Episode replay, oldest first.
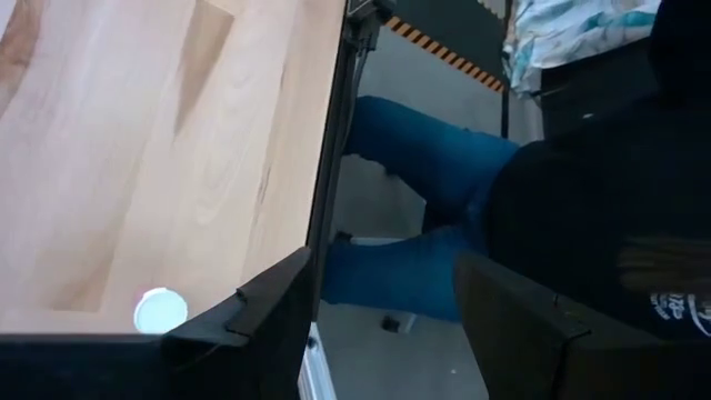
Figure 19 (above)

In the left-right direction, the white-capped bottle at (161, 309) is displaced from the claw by 12.5 centimetres to the left.
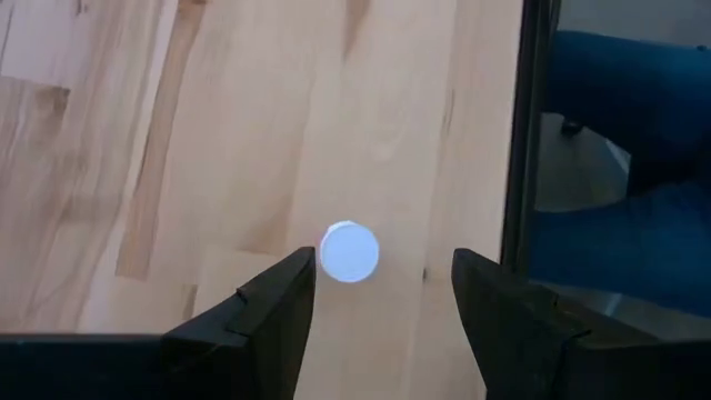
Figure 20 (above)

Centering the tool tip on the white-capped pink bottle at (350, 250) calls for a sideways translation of 1.3 centimetres to the left.
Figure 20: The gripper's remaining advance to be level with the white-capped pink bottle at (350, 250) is 4.3 centimetres.
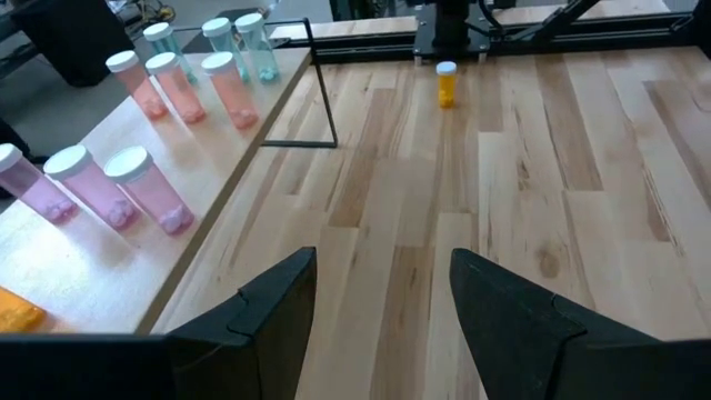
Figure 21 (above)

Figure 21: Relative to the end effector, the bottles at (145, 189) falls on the left.
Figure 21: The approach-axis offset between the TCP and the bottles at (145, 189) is 11.1 centimetres.
